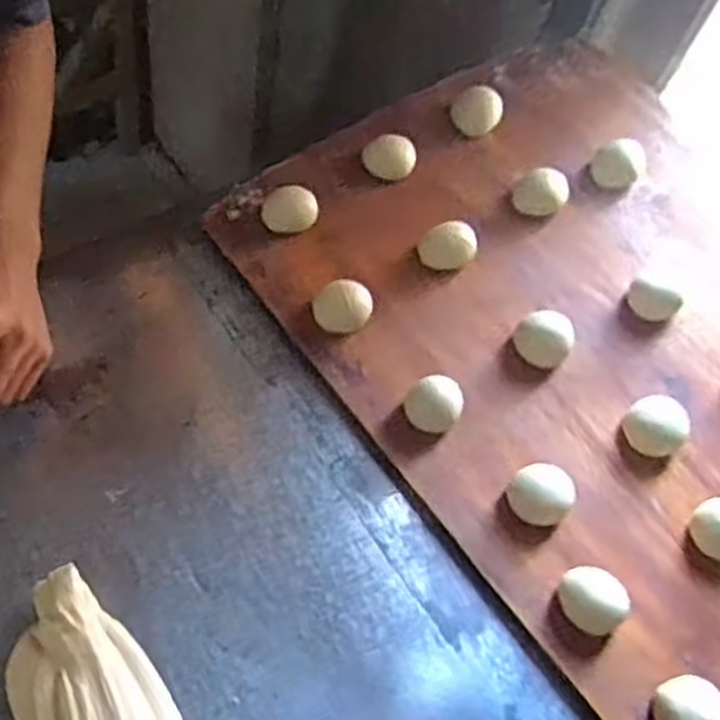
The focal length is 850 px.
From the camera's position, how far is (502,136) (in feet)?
2.714

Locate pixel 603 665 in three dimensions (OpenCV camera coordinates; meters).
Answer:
(0.161, 0.207, 0.575)

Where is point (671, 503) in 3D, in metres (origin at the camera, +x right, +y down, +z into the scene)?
(0.223, 0.108, 0.647)

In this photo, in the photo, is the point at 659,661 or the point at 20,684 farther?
the point at 659,661

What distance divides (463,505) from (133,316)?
0.294m

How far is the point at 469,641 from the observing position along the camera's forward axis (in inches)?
22.46

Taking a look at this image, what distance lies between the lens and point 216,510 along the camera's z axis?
58.6 centimetres

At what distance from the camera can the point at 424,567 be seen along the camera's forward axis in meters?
0.595

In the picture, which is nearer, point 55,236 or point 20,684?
point 20,684

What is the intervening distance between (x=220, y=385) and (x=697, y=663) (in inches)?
15.06

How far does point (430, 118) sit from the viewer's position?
81.8cm

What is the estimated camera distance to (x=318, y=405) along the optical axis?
0.648m

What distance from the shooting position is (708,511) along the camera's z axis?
62.8 cm

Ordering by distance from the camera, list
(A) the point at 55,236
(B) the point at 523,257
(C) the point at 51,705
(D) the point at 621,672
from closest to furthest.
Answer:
(C) the point at 51,705 < (D) the point at 621,672 < (B) the point at 523,257 < (A) the point at 55,236

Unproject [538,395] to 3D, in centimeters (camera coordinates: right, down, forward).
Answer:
(13.3, 3.1, 67.7)

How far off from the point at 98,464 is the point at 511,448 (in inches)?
12.04

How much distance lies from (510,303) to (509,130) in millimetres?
197

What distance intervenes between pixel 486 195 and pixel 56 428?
0.421 meters

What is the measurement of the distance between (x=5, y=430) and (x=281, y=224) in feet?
0.925

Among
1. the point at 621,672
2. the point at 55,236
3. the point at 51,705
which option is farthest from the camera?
the point at 55,236

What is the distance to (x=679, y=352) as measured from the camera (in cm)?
72.0

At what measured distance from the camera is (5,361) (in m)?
0.532
